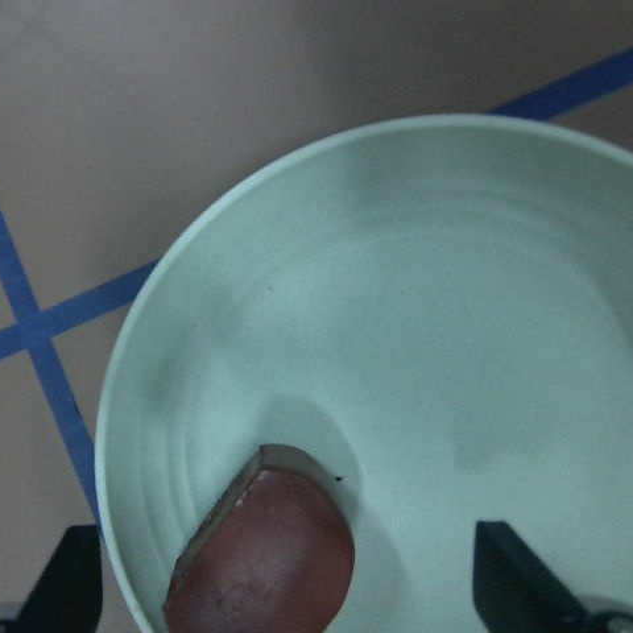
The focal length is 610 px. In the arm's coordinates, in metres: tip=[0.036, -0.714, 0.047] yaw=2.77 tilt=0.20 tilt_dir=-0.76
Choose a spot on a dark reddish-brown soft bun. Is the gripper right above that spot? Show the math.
Dark reddish-brown soft bun: at (265, 553)
Where the gripper would land: (284, 531)
Offset right in the image ≈ -0.005 m
Offset up in the image ≈ -0.006 m
Image right, in the arm's axes = (cos(yaw), sin(yaw)) = (cos(2.77), sin(2.77)) = (-0.932, 0.363)
Image up, in the arm's axes = (-sin(yaw), cos(yaw)) = (-0.363, -0.932)
Move = offset right × image right + offset up × image up = -0.005 × (-0.932, 0.363) + (-0.006) × (-0.363, -0.932) = (0.007, 0.004) m
Target = tip + move = (0.036, -0.714) + (0.007, 0.004) = (0.043, -0.710) m
Distance to move = √(0.007² + 0.004²) = 0.008 m
Lined up (within 0.02 m)? 0.008 < 0.02, so yes
